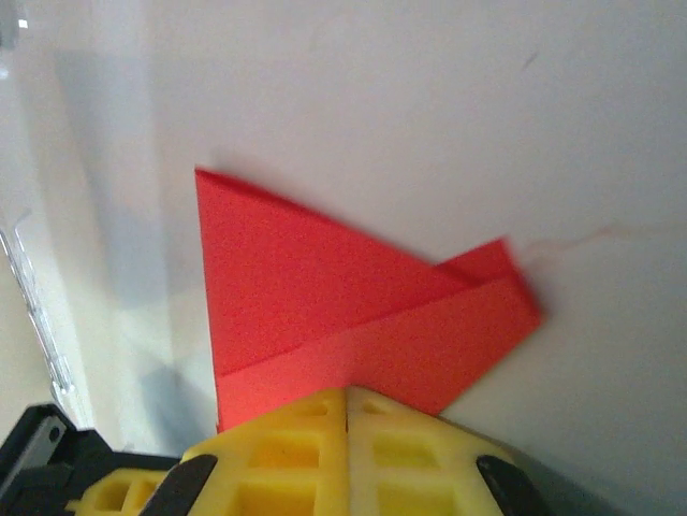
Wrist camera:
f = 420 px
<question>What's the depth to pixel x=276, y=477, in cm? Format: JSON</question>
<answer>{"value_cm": 5.9}</answer>
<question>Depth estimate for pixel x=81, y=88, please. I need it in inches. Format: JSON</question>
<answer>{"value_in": 6.8}</answer>
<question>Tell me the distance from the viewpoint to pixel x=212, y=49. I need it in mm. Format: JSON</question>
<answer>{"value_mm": 98}</answer>
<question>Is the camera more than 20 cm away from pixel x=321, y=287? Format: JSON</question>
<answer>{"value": false}</answer>
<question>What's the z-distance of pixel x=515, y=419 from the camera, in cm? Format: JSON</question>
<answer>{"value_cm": 6.6}</answer>
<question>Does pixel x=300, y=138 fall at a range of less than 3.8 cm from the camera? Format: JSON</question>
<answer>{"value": false}</answer>
